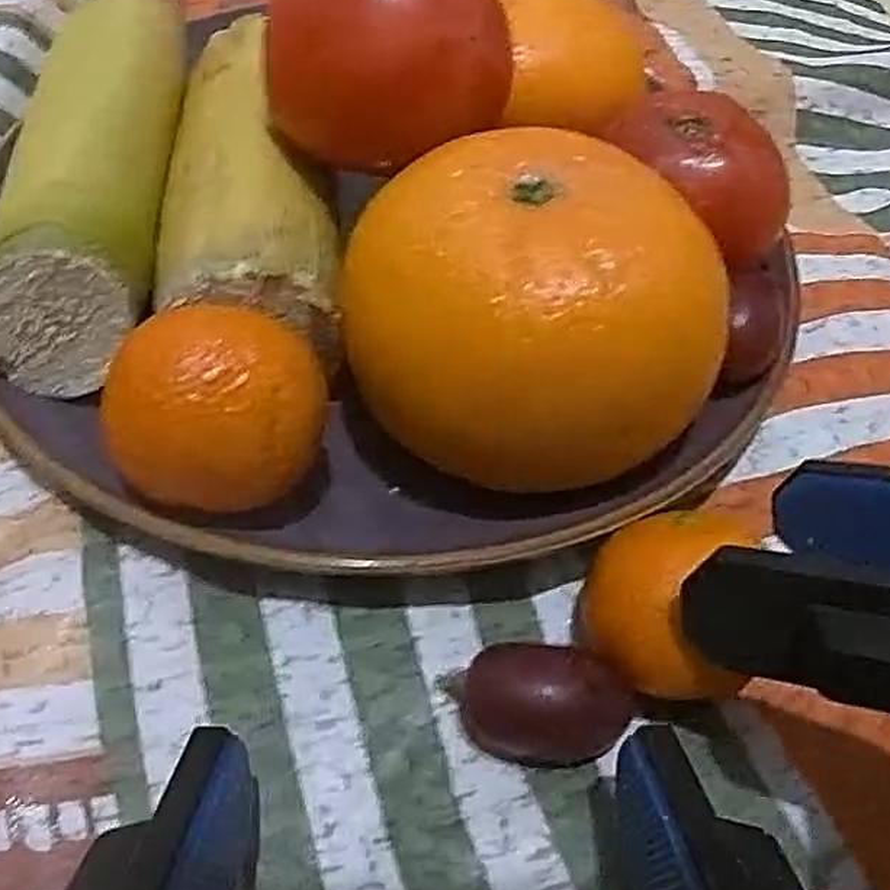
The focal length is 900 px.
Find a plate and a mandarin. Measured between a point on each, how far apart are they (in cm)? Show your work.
Plate: pixel (379, 530), depth: about 15.2 cm
Mandarin: pixel (648, 625), depth: about 13.6 cm
Gap in the image plane: about 4.5 cm
Depth gap = 15.2 - 13.6 = 1.6 cm
Total distance = sqrt(gap in the image plane^2 + depth gap^2) = sqrt(4.5^2 + 1.6^2) = 4.8 cm
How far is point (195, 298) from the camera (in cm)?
15.0
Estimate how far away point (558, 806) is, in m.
0.14
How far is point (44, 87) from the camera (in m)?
0.17
